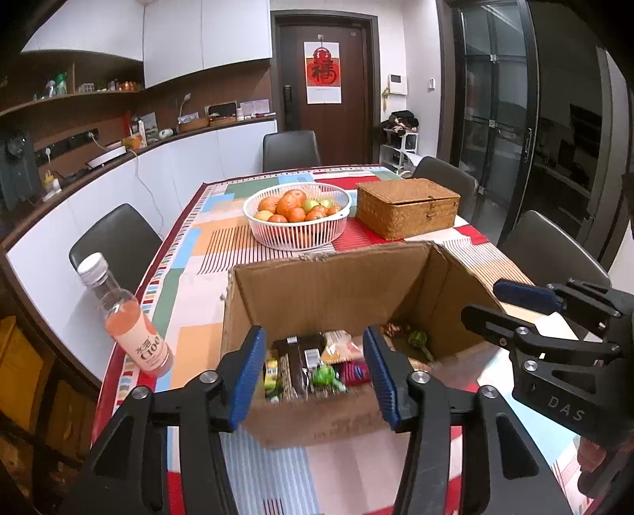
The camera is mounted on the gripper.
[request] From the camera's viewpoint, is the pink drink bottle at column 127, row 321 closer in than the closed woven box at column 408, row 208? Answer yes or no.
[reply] yes
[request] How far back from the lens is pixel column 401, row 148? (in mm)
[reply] 1831
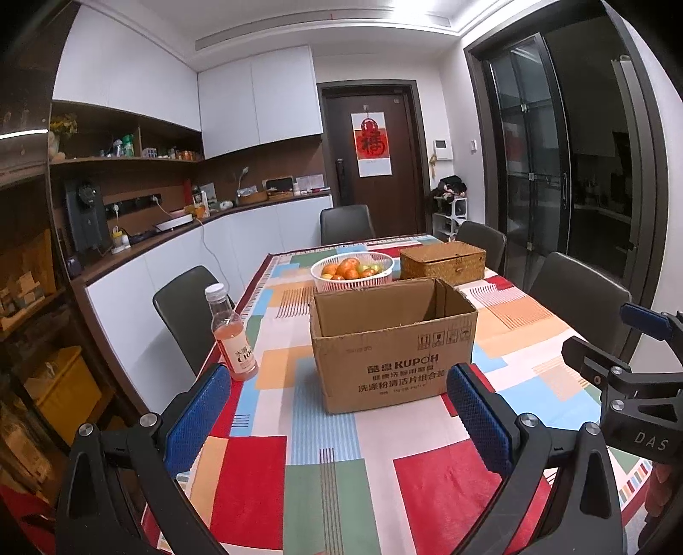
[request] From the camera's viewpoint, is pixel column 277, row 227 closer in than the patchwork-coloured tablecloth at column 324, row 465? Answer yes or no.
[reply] no
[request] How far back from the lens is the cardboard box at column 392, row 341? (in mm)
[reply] 328
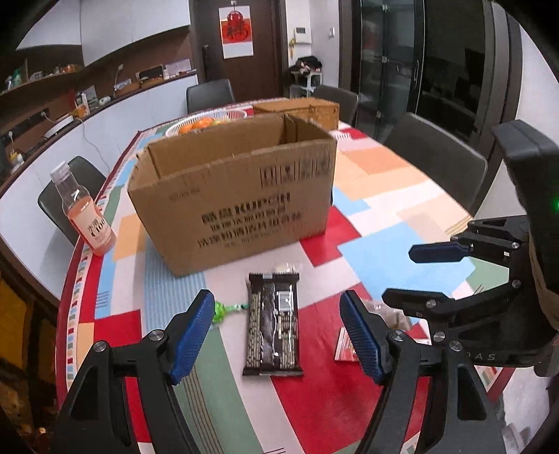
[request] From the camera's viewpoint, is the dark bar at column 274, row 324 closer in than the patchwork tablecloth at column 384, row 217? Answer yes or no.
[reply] yes
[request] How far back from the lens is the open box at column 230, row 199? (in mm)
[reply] 219
